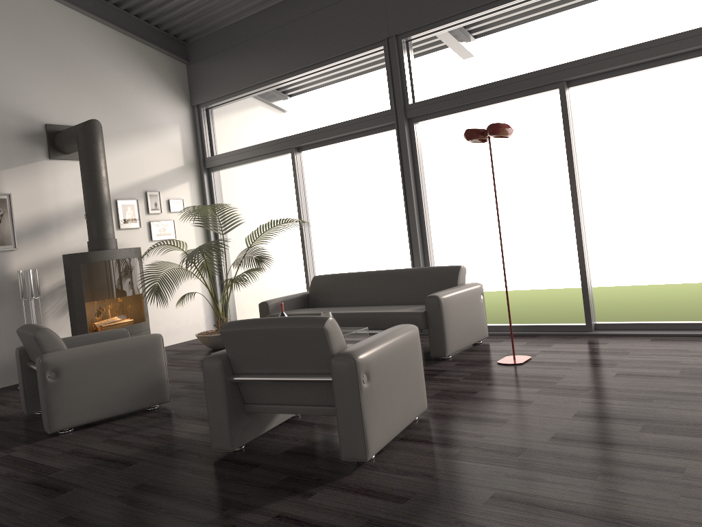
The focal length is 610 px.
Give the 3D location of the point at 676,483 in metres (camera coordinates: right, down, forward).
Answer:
(1.25, 0.93, 2.33)

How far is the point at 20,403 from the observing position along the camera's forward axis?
5148 mm

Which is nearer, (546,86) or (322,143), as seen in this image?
(546,86)

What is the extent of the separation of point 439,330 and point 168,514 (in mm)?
2786

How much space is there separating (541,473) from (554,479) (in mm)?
80

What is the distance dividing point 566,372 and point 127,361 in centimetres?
304

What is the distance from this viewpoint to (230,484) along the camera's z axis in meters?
2.83

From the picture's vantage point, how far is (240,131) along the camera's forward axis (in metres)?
8.86

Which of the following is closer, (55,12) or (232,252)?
(55,12)

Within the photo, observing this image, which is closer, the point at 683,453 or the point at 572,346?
the point at 683,453

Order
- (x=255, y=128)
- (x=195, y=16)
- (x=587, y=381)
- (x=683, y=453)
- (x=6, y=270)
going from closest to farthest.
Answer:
(x=683, y=453)
(x=587, y=381)
(x=6, y=270)
(x=195, y=16)
(x=255, y=128)

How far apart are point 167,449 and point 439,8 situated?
4.59 meters

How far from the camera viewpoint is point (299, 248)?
9.63m

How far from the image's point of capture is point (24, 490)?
306 cm

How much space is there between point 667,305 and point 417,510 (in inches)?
198

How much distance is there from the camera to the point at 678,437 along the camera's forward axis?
109 inches

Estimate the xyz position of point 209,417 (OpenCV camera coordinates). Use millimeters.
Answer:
(-755, 946, 3238)

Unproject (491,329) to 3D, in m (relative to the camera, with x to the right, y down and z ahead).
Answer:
(1.36, 0.86, 5.87)

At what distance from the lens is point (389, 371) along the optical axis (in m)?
3.09

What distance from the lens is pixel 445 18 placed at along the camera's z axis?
231 inches

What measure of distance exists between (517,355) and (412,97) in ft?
9.52

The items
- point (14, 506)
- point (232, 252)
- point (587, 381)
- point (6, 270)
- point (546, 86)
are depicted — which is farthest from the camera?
point (232, 252)

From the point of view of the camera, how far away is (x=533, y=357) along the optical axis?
15.4 ft
